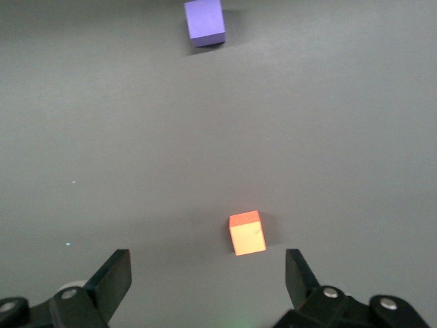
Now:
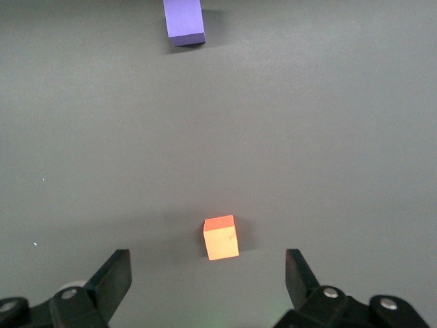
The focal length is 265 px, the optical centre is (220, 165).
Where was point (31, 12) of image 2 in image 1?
[59, 23]
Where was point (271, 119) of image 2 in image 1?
[292, 114]
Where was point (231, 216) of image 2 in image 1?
[256, 211]
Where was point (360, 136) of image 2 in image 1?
[383, 127]
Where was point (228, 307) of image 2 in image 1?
[255, 302]
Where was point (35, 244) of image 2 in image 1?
[67, 244]
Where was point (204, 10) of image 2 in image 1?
[224, 10]
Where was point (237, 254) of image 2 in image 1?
[263, 249]
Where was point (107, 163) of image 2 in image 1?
[133, 164]
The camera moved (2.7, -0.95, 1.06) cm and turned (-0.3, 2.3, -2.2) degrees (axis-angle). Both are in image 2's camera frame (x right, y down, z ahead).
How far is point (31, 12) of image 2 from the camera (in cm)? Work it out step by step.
Same point in image 1: (59, 23)
Lens distortion: small
Corrected for the turn = (59, 23) rotated by (0.3, -2.3, 2.2) degrees = (49, 11)
Shift in x = 49 - 31 = 18 px
Pixels from centre = 49 - 220 = -171 px
Depth = (focal length × move right - pixels from centre × move ahead) / shift = (265 × 2.7 - (-171) × 1.06) / 18 = (715.5 - (-181.26)) / 18 = 896.76 / 18 = 49.8 cm
